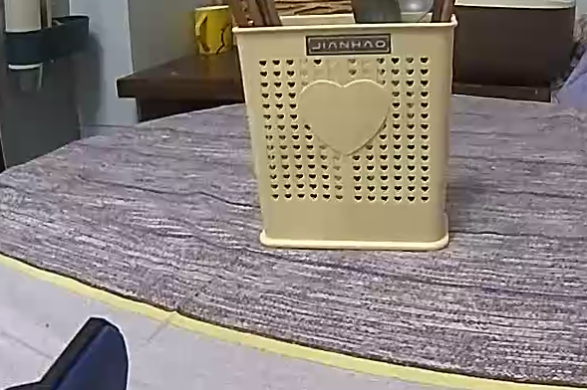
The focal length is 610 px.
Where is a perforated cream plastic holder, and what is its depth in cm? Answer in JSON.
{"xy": [350, 108], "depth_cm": 38.7}
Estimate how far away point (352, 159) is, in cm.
40.0
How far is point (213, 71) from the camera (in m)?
1.123
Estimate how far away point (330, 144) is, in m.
0.397
